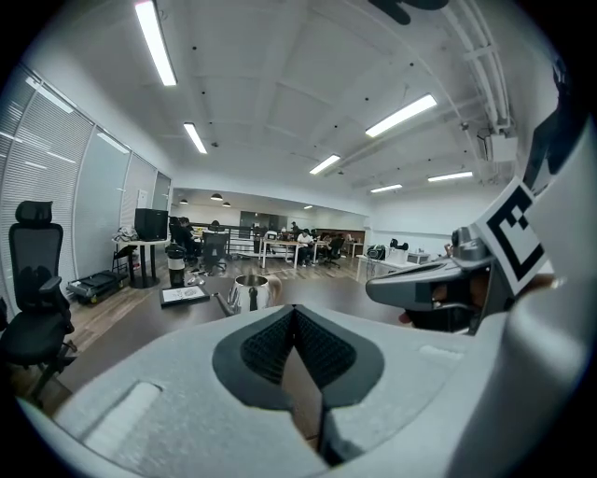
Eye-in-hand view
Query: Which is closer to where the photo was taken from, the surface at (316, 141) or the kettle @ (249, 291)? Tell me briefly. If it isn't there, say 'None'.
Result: The kettle @ (249, 291), by the look of it.
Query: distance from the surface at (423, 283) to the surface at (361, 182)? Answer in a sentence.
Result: It comes to 6.38 meters.
